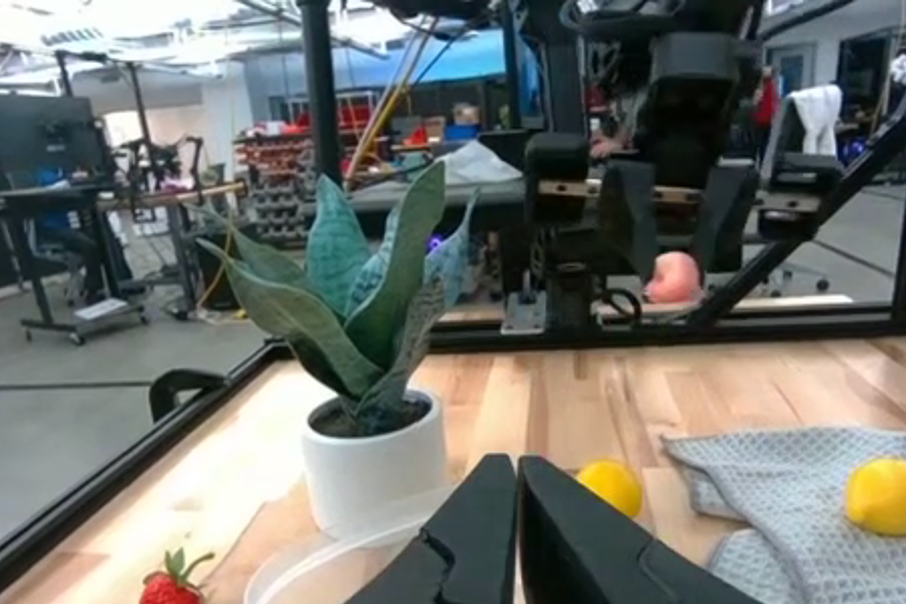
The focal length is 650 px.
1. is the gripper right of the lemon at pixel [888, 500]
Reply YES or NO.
NO
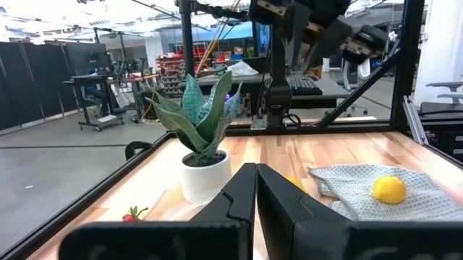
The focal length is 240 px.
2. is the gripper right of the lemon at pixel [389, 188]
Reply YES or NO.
NO
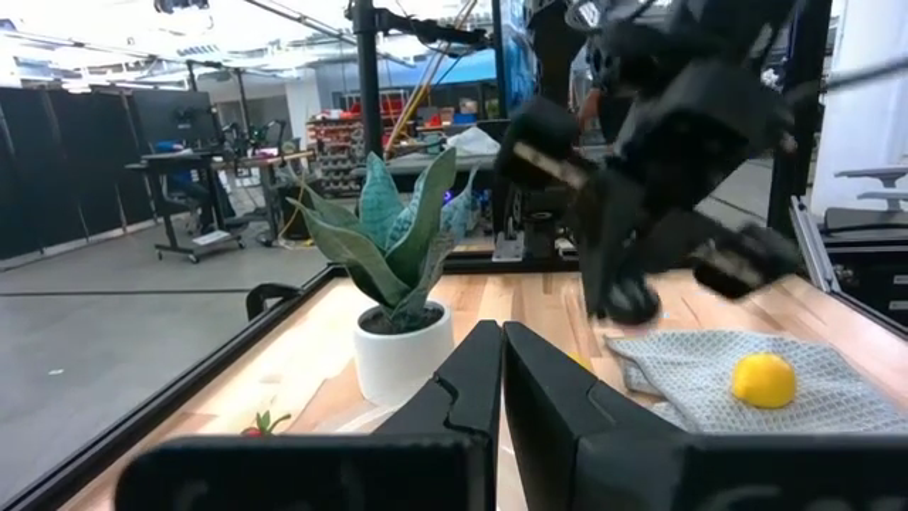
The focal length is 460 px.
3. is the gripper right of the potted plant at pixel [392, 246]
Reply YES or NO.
YES
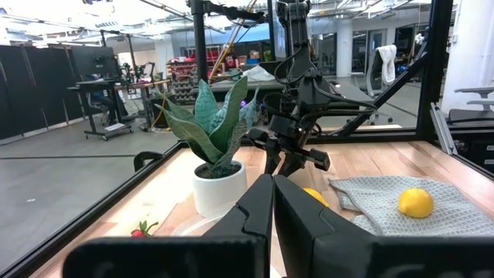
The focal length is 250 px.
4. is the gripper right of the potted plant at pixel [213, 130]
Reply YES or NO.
YES
